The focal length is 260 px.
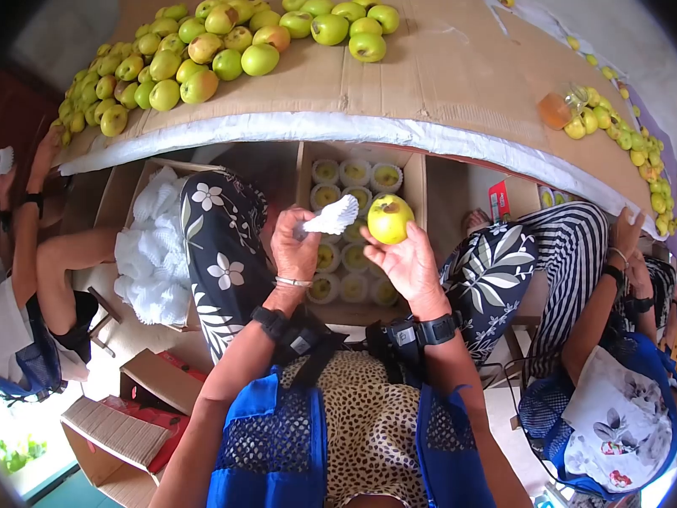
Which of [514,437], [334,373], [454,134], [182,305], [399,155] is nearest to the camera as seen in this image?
[334,373]

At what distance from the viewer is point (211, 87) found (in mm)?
327

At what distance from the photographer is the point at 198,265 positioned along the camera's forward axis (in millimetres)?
309

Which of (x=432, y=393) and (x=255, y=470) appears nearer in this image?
(x=255, y=470)

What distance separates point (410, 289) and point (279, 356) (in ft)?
0.66

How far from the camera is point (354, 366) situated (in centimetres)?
32.4

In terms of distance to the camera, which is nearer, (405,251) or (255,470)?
(255,470)

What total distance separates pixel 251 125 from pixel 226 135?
0.05 m

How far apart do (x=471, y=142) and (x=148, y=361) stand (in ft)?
3.21

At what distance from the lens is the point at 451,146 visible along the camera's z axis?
0.35 metres

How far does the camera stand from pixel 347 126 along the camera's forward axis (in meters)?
0.36

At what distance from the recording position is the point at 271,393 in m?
0.24

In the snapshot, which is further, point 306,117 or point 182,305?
point 182,305

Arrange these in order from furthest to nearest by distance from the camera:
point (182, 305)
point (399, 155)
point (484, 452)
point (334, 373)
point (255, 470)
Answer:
point (399, 155), point (182, 305), point (334, 373), point (484, 452), point (255, 470)

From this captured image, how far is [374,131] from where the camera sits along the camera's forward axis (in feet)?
1.18

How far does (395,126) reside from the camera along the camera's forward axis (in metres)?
0.36

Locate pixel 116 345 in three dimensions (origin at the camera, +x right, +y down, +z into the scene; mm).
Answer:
(-921, 365, 728)

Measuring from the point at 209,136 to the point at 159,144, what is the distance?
0.11 metres

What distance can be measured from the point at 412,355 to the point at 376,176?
1.552ft

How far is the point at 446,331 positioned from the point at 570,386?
0.35m

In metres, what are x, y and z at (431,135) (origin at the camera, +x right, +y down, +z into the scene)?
(0.142, -0.183, 0.352)

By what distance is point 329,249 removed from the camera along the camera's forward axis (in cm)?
63.2

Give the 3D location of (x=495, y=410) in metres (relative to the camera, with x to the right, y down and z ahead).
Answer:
(0.625, 0.617, 0.749)
